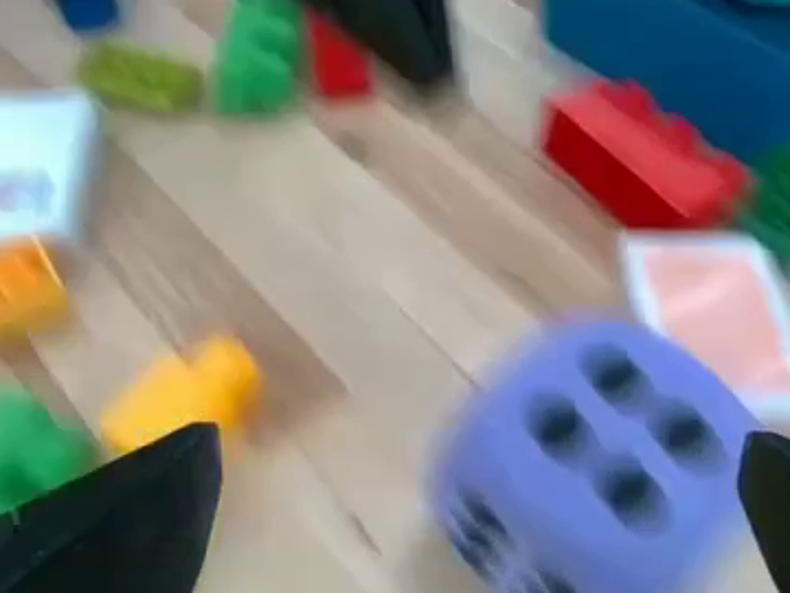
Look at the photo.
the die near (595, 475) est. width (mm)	97
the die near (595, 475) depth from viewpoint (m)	0.197
